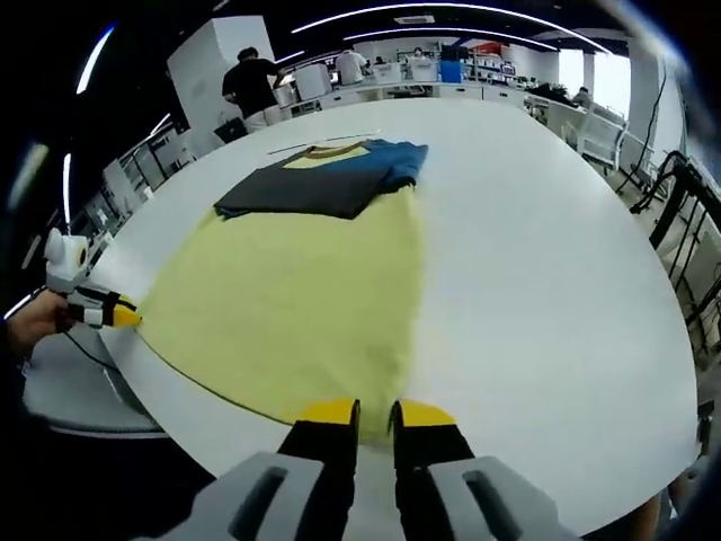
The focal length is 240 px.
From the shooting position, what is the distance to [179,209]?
44.3 centimetres

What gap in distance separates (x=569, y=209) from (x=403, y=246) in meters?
0.210

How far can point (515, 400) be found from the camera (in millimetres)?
103

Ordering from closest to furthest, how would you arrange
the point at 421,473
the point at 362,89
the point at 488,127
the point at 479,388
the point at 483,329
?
the point at 421,473, the point at 479,388, the point at 483,329, the point at 488,127, the point at 362,89

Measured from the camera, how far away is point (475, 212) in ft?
0.675

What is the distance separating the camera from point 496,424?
9.8 cm

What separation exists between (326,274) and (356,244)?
0.130ft

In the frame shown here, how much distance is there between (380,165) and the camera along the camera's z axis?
29.0cm

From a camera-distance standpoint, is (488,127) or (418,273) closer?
(418,273)

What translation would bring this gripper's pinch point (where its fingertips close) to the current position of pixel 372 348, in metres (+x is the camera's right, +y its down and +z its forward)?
(-0.011, -0.019, 0.012)

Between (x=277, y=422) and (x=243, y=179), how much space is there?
1.482 feet

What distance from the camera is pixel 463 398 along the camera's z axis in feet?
0.366

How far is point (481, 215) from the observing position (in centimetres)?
20.2

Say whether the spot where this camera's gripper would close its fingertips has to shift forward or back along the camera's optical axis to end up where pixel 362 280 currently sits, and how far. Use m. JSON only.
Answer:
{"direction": "forward", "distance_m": 0.048}

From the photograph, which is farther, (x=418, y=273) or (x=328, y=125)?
(x=328, y=125)

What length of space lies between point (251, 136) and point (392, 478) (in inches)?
50.58

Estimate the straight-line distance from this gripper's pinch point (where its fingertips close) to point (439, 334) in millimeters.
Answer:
42

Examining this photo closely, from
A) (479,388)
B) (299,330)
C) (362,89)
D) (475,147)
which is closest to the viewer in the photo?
(479,388)

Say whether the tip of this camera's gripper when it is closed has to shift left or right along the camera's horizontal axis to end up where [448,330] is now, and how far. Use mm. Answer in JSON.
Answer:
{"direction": "right", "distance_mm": 36}

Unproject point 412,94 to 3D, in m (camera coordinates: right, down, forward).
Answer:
(0.693, -3.292, 2.983)

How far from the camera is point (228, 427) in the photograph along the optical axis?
4.60 inches

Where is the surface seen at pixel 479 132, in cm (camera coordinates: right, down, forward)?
(22.0, -32.0, 37.4)

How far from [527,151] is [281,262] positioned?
42.7 centimetres

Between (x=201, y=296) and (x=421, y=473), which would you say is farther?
(x=201, y=296)

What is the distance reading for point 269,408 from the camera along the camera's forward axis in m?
0.124

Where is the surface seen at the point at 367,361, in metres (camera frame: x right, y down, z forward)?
(-0.002, 0.043, 0.136)

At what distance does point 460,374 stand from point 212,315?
0.207 meters
